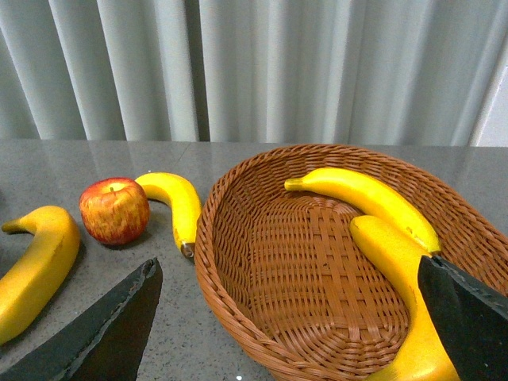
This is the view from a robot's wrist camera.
<question>If the frame were rotated by two half-turns, where would the streaked apple located at (113,204) sit relative to the yellow banana located at (362,190), right or left?</question>
<answer>left</answer>
<question>Loading items starting from the right side of the image, is the streaked apple located at (113,204) loaded before or after the yellow banana located at (362,190)?</question>
<answer>after</answer>
